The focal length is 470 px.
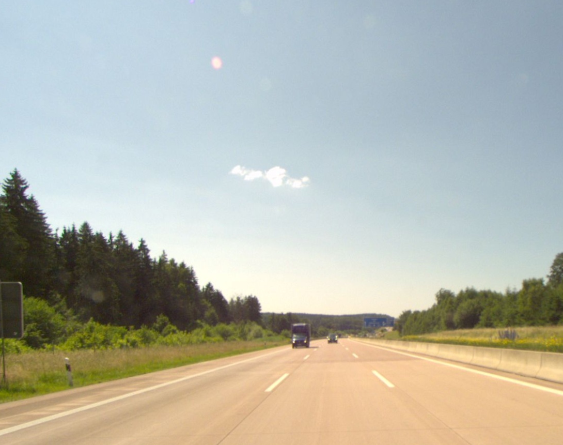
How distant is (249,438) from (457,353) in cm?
1846

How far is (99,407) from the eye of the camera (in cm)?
1153

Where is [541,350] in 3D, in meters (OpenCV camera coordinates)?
(8.64, 4.10, 14.29)

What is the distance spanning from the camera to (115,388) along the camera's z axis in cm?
1570

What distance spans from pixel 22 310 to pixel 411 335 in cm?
3132

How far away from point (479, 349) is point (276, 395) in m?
11.2

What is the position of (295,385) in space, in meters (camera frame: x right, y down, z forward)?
(0.46, 5.25, 14.52)

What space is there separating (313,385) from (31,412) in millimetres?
7822

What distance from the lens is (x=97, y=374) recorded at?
21172 mm

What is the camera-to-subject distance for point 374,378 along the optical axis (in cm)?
1618

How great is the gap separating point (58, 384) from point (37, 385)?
0.79m

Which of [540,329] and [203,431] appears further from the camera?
[540,329]

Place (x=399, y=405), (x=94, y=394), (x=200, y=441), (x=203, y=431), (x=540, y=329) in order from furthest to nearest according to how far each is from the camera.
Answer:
(x=540, y=329)
(x=94, y=394)
(x=399, y=405)
(x=203, y=431)
(x=200, y=441)

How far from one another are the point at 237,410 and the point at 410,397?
171 inches

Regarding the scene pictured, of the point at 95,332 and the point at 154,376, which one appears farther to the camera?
the point at 95,332

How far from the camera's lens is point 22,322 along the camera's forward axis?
16732mm

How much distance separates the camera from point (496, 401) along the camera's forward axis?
9.65m

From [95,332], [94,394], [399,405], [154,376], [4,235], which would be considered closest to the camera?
[399,405]

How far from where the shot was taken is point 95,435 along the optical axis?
8.08 meters

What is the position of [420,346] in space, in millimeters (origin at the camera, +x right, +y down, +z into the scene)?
(10376, 9051, 32919)

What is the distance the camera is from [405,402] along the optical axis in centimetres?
1019

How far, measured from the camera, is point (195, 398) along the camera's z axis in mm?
12500

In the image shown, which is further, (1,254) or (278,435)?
(1,254)
